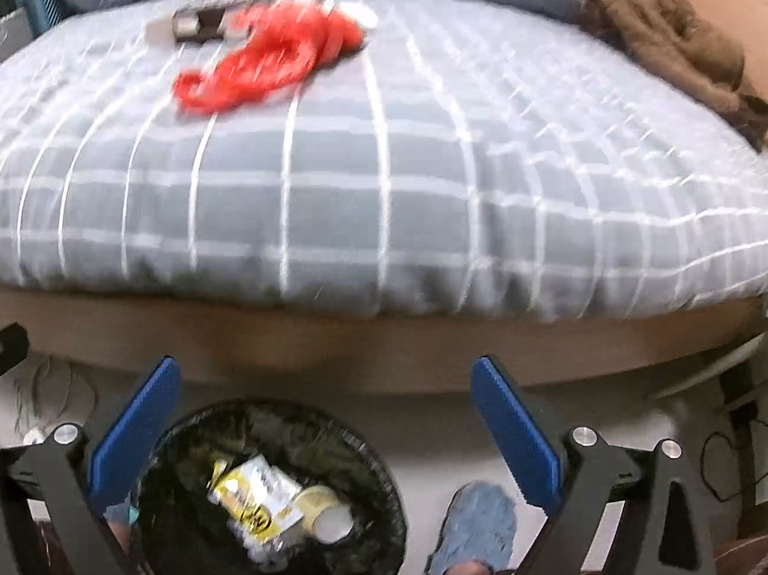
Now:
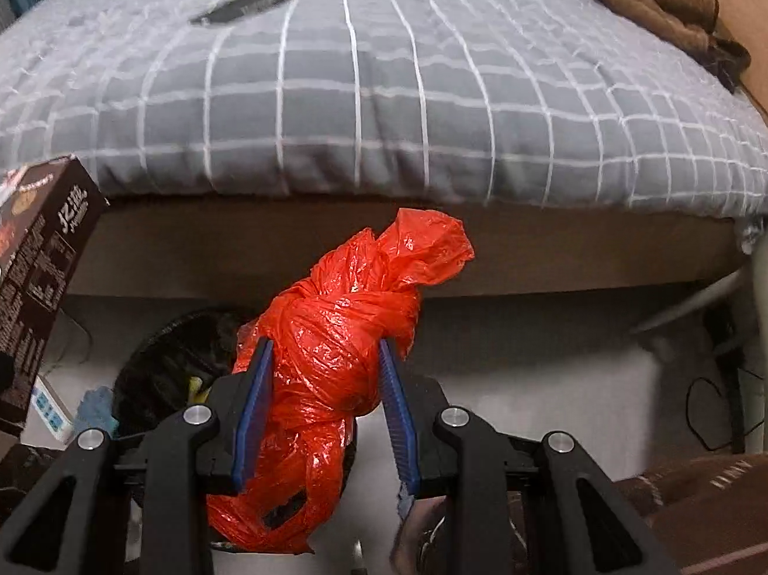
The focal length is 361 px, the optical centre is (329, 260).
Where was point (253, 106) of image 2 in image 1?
[349, 207]
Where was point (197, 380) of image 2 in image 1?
[221, 464]
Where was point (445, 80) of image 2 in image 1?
[554, 184]
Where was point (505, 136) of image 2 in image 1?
[608, 249]
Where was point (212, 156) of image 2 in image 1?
[291, 268]
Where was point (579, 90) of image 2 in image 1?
[662, 188]
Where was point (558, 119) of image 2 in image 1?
[654, 227]
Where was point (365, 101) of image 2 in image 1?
[480, 209]
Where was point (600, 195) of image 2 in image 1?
[675, 299]
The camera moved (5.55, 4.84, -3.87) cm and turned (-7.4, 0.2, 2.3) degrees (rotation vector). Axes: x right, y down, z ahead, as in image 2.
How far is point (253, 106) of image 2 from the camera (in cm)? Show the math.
In image 1: (349, 207)
Lens distortion: too large to triangulate
Depth ≈ 20.9 cm
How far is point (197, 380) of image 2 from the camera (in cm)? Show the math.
In image 1: (221, 464)
Lens distortion: too large to triangulate
Depth ≈ 46.7 cm
